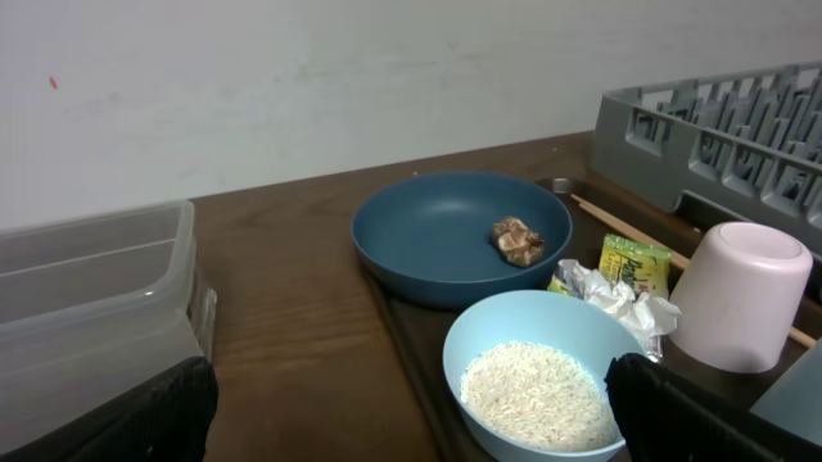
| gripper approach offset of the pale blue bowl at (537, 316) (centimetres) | 16.3 |
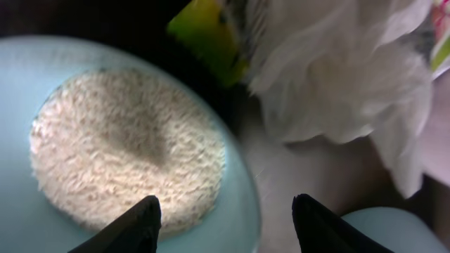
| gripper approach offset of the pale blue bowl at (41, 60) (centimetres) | 1.7 |
